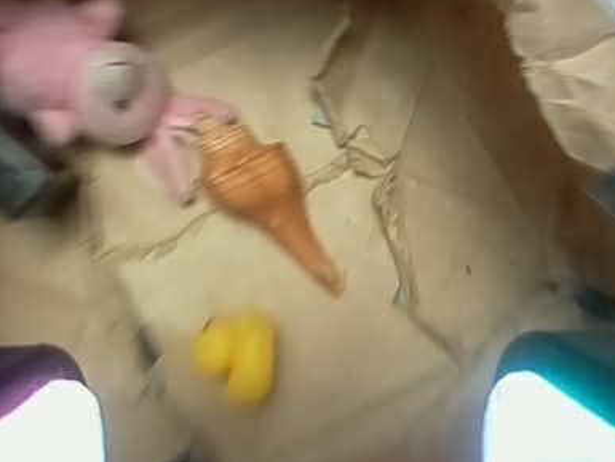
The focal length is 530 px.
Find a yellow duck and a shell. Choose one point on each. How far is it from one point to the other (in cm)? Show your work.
Yellow duck: pixel (235, 347), depth ~ 18.6 cm
Shell: pixel (249, 176), depth ~ 18.9 cm
Difference across the image ~ 6.1 cm
Depth difference = 18.9 - 18.6 = 0.3 cm
Distance = sqrt(difference across the image**2 + depth difference**2) = sqrt(6.1**2 + 0.3**2) = 6.1 cm
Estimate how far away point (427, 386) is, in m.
0.20
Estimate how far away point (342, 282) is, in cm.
20.7
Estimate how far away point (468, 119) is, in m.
0.21
